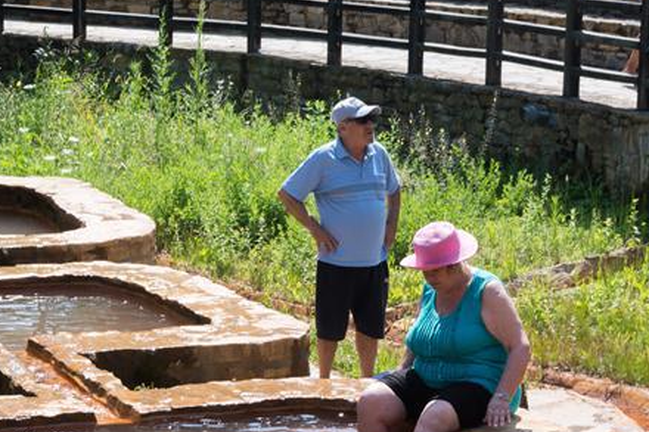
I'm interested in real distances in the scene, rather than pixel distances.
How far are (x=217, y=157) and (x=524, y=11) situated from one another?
239 inches

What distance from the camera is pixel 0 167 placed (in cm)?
1499

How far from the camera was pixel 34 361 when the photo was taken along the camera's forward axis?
28.6 ft

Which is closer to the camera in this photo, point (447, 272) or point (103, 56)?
point (447, 272)

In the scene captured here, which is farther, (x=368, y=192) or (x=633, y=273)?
(x=633, y=273)

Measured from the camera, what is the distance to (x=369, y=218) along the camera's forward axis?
9.52 meters

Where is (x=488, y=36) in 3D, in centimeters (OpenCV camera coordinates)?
(137, -151, 1612)

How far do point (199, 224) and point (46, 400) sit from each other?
18.5 ft

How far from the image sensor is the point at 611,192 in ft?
48.1

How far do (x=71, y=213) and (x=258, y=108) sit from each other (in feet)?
16.2

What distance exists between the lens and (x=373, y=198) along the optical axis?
9509 millimetres

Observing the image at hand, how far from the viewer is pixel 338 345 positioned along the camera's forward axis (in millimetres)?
10785

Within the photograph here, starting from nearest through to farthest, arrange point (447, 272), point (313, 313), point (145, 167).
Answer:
point (447, 272) → point (313, 313) → point (145, 167)

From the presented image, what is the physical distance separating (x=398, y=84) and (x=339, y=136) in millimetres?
7531

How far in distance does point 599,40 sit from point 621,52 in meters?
3.07

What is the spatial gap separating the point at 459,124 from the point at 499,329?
29.0 ft

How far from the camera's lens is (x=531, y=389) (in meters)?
10.1

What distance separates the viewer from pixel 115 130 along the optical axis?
51.1 ft

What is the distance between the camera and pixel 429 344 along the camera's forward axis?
307 inches

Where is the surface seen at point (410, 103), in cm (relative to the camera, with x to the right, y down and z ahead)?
(76, -99, 1689)

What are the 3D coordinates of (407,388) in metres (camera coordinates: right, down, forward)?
(0.34, 0.71, 7.79)

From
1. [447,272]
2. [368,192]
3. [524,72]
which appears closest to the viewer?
[447,272]

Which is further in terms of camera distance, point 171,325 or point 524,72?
point 524,72
